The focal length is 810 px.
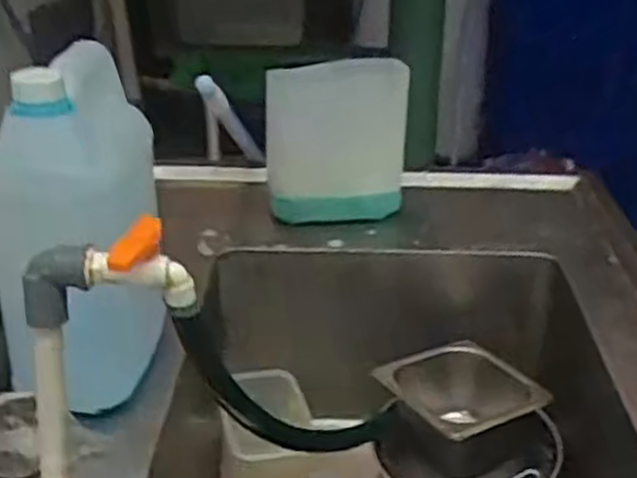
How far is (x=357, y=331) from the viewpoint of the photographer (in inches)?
44.20

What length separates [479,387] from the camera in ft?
3.50

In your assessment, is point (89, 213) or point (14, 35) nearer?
point (89, 213)

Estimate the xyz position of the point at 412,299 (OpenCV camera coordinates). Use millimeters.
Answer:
(127, 82, 1089)

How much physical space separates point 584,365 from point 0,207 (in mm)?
861

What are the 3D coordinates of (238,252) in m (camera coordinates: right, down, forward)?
(-0.105, 0.018, 1.079)

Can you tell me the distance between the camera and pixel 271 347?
3.703 ft

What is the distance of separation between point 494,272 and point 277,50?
148.4cm

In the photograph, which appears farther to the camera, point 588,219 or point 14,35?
point 14,35

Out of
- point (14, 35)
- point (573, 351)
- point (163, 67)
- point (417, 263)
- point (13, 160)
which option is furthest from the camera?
point (163, 67)

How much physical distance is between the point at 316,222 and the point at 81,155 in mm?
501

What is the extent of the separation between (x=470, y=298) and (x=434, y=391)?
0.453 feet

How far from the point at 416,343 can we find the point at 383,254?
0.557ft

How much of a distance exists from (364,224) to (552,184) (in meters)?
0.32

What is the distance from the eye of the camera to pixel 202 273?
3.520 ft

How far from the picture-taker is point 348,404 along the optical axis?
3.921 feet

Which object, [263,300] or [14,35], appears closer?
[263,300]

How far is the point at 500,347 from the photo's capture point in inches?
46.29

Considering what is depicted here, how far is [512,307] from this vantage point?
44.31 inches

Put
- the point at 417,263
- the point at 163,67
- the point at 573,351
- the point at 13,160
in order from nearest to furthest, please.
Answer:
the point at 13,160 < the point at 417,263 < the point at 573,351 < the point at 163,67

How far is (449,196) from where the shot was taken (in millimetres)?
1211

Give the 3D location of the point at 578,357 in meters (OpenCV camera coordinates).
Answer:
(0.388, 0.177, 1.194)

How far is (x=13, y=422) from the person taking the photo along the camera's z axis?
0.74m
